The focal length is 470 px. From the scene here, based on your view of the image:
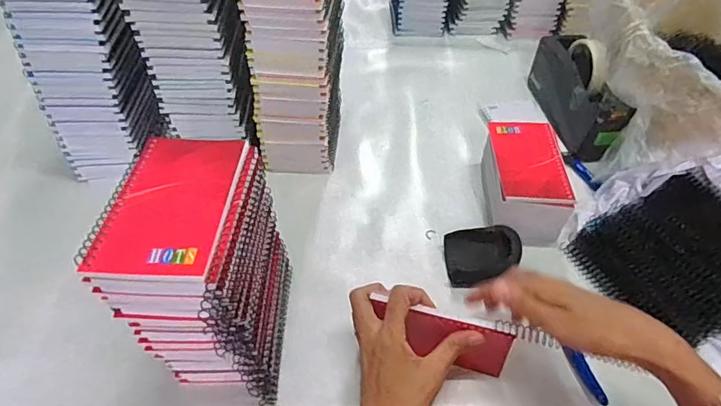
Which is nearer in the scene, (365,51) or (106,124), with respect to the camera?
(106,124)

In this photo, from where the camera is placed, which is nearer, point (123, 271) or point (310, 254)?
point (123, 271)

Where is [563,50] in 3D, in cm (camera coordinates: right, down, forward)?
(30.4, -22.9, 67.7)

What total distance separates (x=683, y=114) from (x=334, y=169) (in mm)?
422

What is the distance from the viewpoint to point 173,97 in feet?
1.793

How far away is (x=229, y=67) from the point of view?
0.523 meters

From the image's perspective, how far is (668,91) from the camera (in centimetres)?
51.3

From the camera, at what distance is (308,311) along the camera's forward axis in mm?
501

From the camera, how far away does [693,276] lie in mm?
507

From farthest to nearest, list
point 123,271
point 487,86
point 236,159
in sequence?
point 487,86 → point 236,159 → point 123,271

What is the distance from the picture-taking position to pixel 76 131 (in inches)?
22.33

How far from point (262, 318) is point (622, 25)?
567 mm

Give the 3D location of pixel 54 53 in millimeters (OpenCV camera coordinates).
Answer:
(-322, -160, 498)

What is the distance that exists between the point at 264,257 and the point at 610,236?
1.278 feet

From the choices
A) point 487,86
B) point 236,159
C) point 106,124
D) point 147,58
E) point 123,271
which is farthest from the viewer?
point 487,86

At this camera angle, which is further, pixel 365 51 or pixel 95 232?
pixel 365 51

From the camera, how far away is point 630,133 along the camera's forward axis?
1.826 ft

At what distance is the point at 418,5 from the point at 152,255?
0.672 m

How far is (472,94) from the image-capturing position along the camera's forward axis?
0.740 metres

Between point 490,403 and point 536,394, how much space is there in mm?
45

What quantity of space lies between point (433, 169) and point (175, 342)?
0.390 metres

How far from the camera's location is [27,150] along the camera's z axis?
0.647m

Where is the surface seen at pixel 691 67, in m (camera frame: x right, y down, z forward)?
(0.371, -0.152, 0.502)
